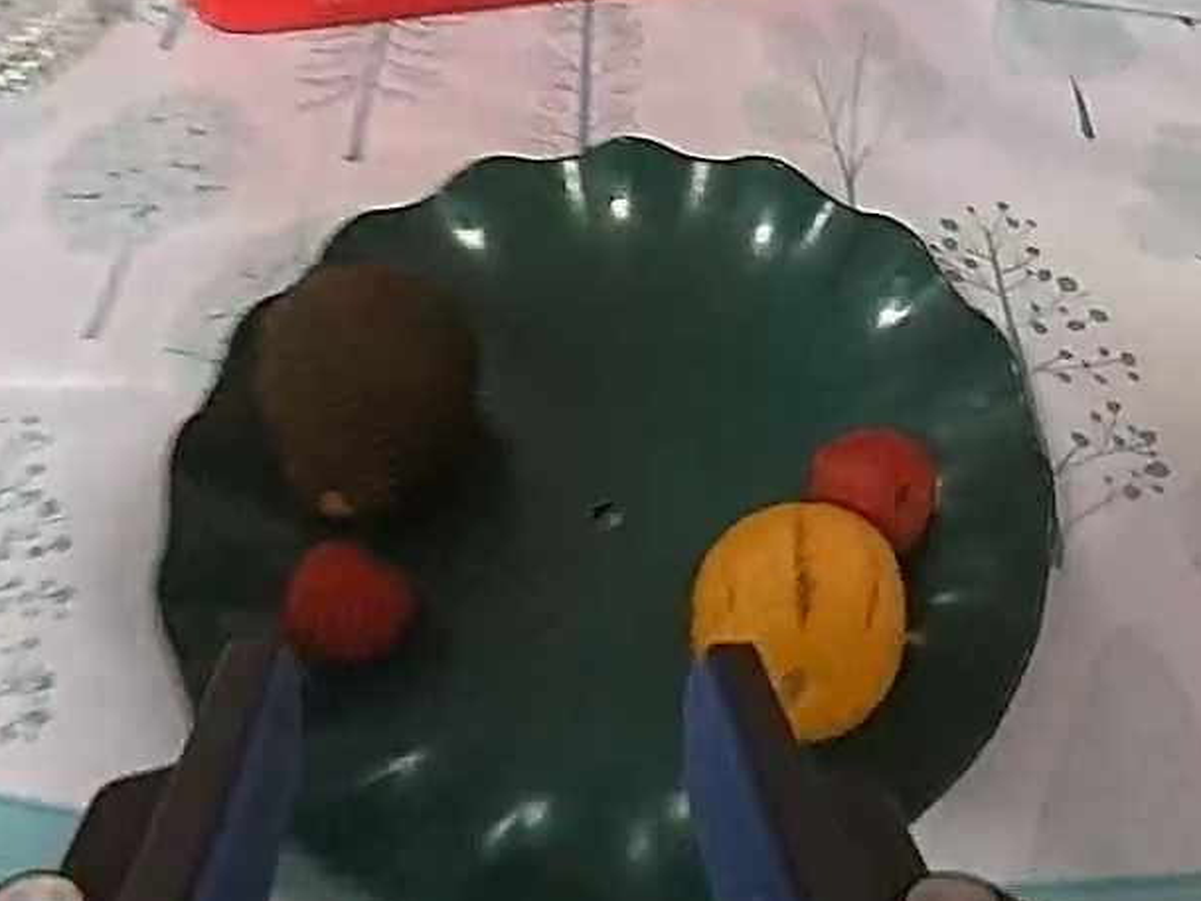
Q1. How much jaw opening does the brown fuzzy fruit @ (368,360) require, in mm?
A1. About 58 mm, judging by the image.

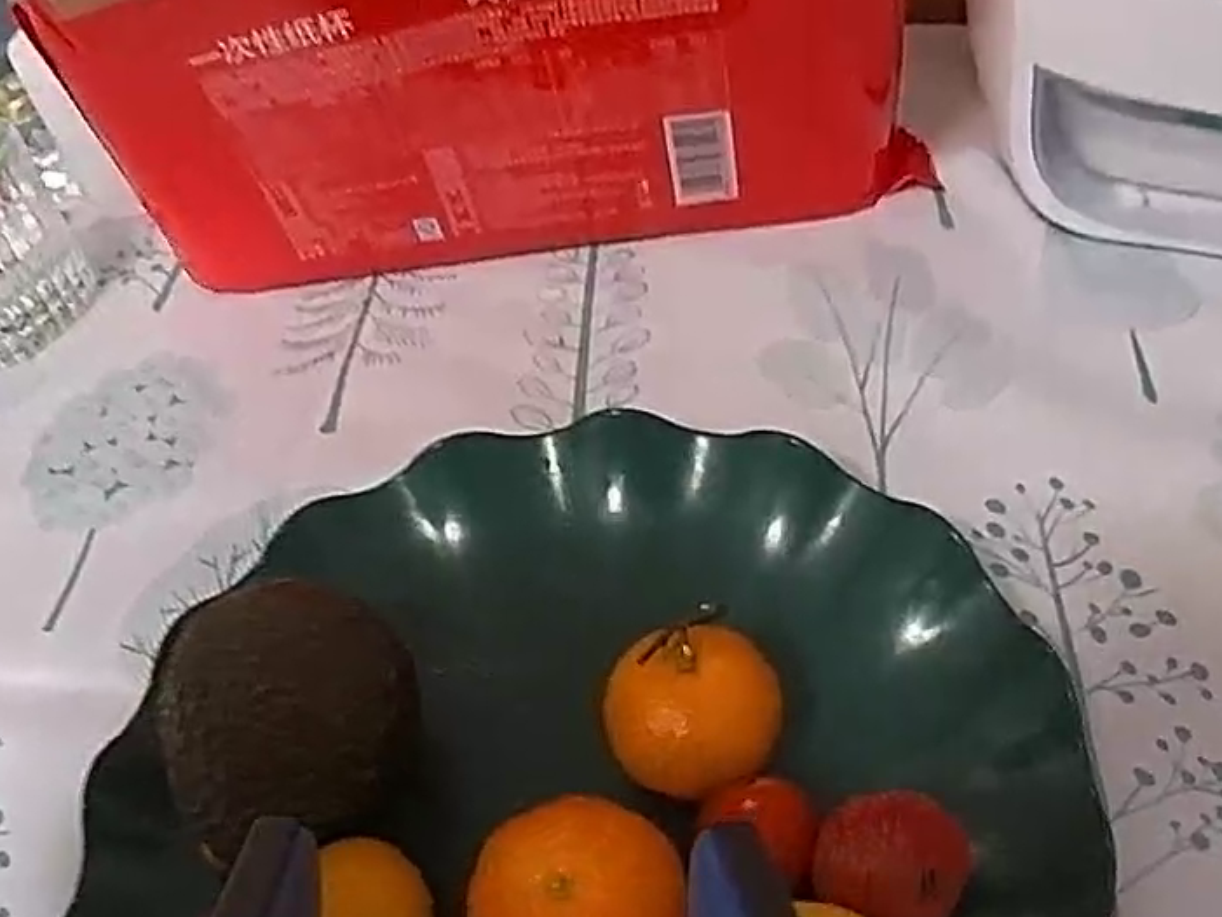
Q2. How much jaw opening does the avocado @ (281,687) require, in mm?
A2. About 61 mm, judging by the image.

